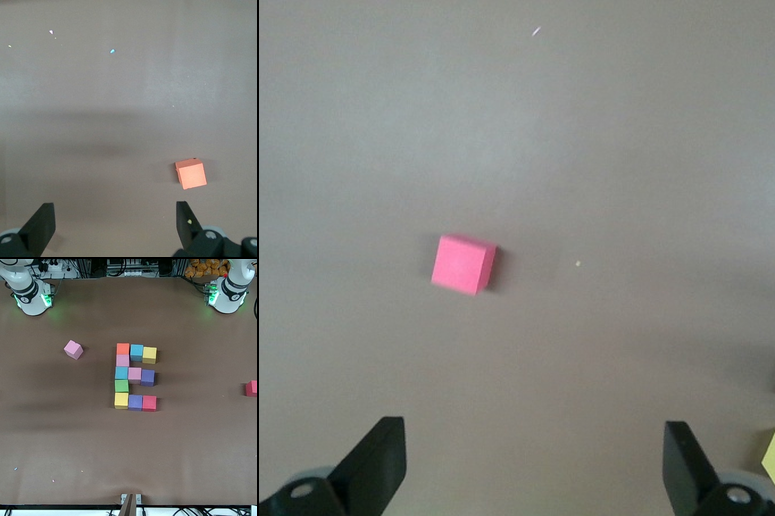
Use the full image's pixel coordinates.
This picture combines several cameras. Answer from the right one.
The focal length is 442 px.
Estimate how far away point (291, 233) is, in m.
0.62
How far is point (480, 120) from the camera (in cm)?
57.0
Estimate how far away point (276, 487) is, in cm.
69.6
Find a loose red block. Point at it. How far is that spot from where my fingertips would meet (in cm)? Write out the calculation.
Where the fingertips would meet: at (535, 444), depth ≈ 16.4 cm
Loose red block: at (464, 264), depth ≈ 54.5 cm
Forward = object depth - fingertip depth = 54.5 - 16.4 = 38.1 cm
Right of the fingertips ≈ -11.1 cm
Down from the fingertips ≈ -7.9 cm
Total distance = √(forward² + right² + down²) = √(38.1² + (-11.1)² + (-7.9)²) = 40.5 cm
